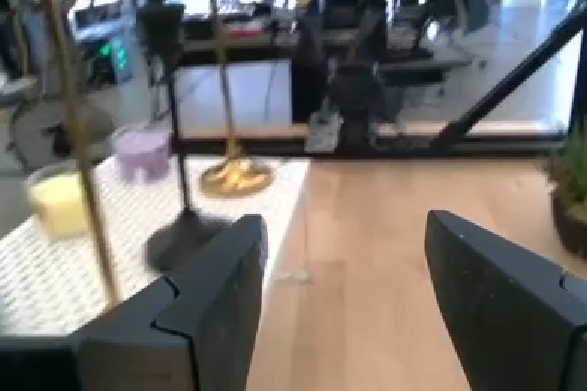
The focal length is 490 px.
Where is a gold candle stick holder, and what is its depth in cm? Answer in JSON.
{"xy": [237, 177], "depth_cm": 43.4}
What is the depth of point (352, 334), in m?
0.451
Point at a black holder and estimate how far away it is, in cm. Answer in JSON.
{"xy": [177, 241], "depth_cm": 33.0}
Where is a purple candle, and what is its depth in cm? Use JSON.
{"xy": [140, 144], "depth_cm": 45.2}
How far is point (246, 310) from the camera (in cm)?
8.6
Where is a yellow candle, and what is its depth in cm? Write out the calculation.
Location: (60, 208)
Edges: (51, 177), (67, 237)
Size in pixels = sqrt((67 - 51)^2 + (237 - 177)^2) = 62 px
Actual size ≈ 4.9 cm
Distance from the camera = focal length * actual size / size in pixels = 490 * 4.9 / 62 = 38.7 cm
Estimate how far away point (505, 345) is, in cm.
7.4
